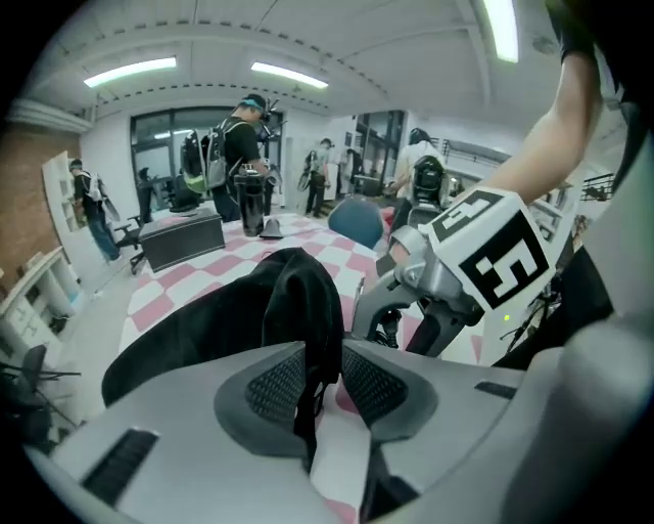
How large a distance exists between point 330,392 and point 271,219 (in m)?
0.48

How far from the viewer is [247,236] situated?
0.46 meters

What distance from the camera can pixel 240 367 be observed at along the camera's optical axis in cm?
6.4

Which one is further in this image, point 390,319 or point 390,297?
point 390,319

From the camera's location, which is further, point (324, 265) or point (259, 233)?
point (259, 233)

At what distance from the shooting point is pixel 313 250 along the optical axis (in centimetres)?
42.3

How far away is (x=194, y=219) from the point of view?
0.995 ft

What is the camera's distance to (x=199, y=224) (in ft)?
1.03

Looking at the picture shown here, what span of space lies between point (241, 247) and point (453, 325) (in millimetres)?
469

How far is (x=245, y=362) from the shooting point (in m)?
0.07

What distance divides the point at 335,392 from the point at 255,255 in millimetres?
338

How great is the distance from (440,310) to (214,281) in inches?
14.30

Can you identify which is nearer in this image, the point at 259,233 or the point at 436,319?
the point at 436,319

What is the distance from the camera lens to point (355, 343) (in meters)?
0.10

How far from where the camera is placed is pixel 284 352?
91 millimetres

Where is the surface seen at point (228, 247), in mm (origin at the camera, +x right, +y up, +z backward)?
(-275, 49, -397)

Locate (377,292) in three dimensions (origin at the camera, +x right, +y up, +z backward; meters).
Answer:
(0.048, -0.026, -0.138)

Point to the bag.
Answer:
[295,307]
